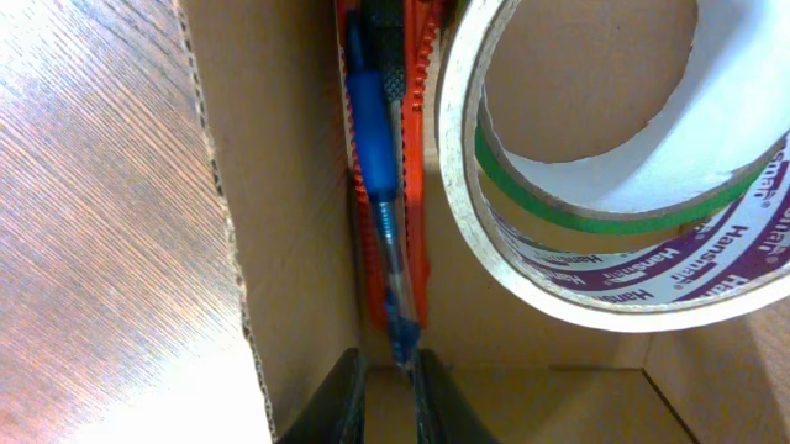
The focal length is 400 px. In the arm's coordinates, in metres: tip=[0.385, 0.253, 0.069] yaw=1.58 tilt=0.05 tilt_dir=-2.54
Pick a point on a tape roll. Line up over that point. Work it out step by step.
Tape roll: at (698, 279)
Where the gripper would land: (397, 236)
Gap right in the image ≈ 0.070 m
Gap up in the image ≈ 0.021 m, ignoring height (the point only appears below the landing spot because of the viewpoint)
Image right, in the arm's axes = (cos(yaw), sin(yaw)) = (cos(1.58), sin(1.58)) = (-0.009, 1.000)
Image up, in the arm's axes = (-sin(yaw), cos(yaw)) = (-1.000, -0.009)
Move = gap right · image right + gap up · image up = 0.070 · (-0.009, 1.000) + 0.021 · (-1.000, -0.009) = (-0.022, 0.070) m
Target = tip + move = (0.385, 0.253) + (-0.022, 0.070) = (0.363, 0.323) m
Distance to move = √((-0.022)² + 0.070²) = 0.073 m
Lined up before the move (within 0.02 m)? 0.073 ≥ 0.02, so no
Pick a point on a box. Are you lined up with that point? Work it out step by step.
Box: at (563, 382)
Where the gripper would land: (397, 236)
Gap right in the image ≈ 0.076 m
Gap up in the image ≈ -0.068 m
Image right, in the arm's axes = (cos(yaw), sin(yaw)) = (cos(1.58), sin(1.58)) = (-0.009, 1.000)
Image up, in the arm's axes = (-sin(yaw), cos(yaw)) = (-1.000, -0.009)
Move = gap right · image right + gap up · image up = 0.076 · (-0.009, 1.000) + (-0.068) · (-1.000, -0.009) = (0.067, 0.077) m
Target = tip + move = (0.385, 0.253) + (0.067, 0.077) = (0.452, 0.330) m
Distance to move = √(0.067² + 0.077²) = 0.102 m
Lined up (within 0.02 m)? 0.102 ≥ 0.02, so no
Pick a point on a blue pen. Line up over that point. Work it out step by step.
Blue pen: at (363, 79)
Where the gripper would land: (397, 236)
Gap right in the image ≈ -0.009 m
Gap up in the image ≈ 0.062 m
Image right, in the arm's axes = (cos(yaw), sin(yaw)) = (cos(1.58), sin(1.58)) = (-0.009, 1.000)
Image up, in the arm's axes = (-sin(yaw), cos(yaw)) = (-1.000, -0.009)
Move = gap right · image right + gap up · image up = -0.009 · (-0.009, 1.000) + 0.062 · (-1.000, -0.009) = (-0.062, -0.010) m
Target = tip + move = (0.385, 0.253) + (-0.062, -0.010) = (0.323, 0.243) m
Distance to move = √((-0.062)² + (-0.010)²) = 0.063 m
Lined up before the move (within 0.02 m)? 0.063 ≥ 0.02, so no
